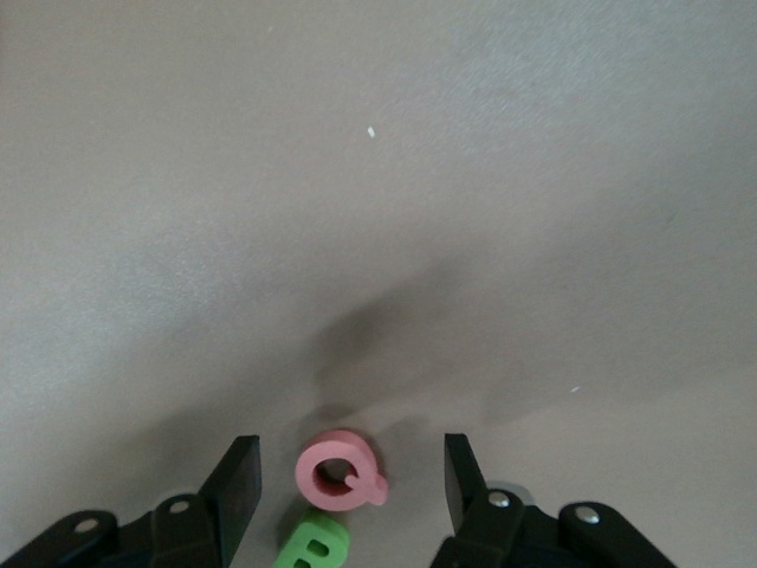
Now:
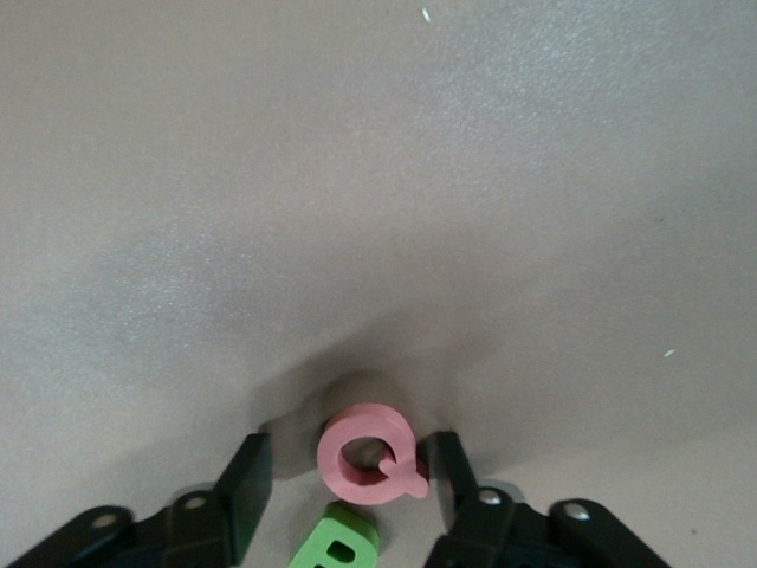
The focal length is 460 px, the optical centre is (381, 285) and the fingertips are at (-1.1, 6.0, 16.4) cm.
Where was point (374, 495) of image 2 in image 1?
[342, 503]
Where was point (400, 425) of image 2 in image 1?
[362, 450]
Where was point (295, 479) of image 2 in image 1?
[279, 489]
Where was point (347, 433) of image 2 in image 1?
[320, 454]
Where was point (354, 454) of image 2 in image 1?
[326, 470]
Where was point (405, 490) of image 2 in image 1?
[366, 499]
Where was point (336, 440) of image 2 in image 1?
[312, 459]
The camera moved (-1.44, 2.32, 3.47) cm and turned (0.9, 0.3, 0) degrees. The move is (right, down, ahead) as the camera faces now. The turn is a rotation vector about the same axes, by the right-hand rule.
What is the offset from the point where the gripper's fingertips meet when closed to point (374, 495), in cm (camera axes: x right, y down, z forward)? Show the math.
Match in image 1: (342, 503)
Lens distortion: small
Corrected for the turn = (342, 503) rotated by (-0.9, -0.3, 0) degrees = (339, 512)
Disparity in x = 339 - 374 = -35 px
Pixels from centre = 339 - 381 = -42 px
Depth = (focal length * move right - pixels from centre * move ahead) / disparity = (460 * (-1.44) - (-42) * 3.47) / (-35) = (-662.4 - (-145.74)) / (-35) = -516.66 / (-35) = 14.8 cm
Right of the camera = (x - centre x) * depth / focal length = (374 - 381) * 14.8 / 460 = -0.2 cm
Down from the camera = (y - centre y) * depth / focal length = (495 - 285) * 14.8 / 460 = 6.8 cm
Offset = (right, down, depth) - fingertips = (-0.2, 6.8, 14.8) - (-1.1, 6.0, 16.4) = (0.9, 0.8, -1.6) cm
Would the fingertips close on that exact spot? yes
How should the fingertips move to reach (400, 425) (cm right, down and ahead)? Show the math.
Match in image 1: (362, 450)
Lens distortion: small
Corrected for the turn = (362, 450) rotated by (-0.9, -0.3, 0) degrees = (359, 458)
Disparity in x = 359 - 400 = -41 px
Pixels from centre = 359 - 381 = -22 px
Depth = (focal length * move right - pixels from centre * move ahead) / disparity = (460 * (-1.44) - (-22) * 3.47) / (-41) = (-662.4 - (-76.34)) / (-41) = -586.06 / (-41) = 14.3 cm
Right of the camera = (x - centre x) * depth / focal length = (400 - 381) * 14.3 / 460 = 0.6 cm
Down from the camera = (y - centre y) * depth / focal length = (425 - 285) * 14.3 / 460 = 4.4 cm
Offset = (right, down, depth) - fingertips = (0.6, 4.4, 14.3) - (-1.1, 6.0, 16.4) = (1.7, -1.6, -2.1) cm
Would the fingertips close on that exact spot? no
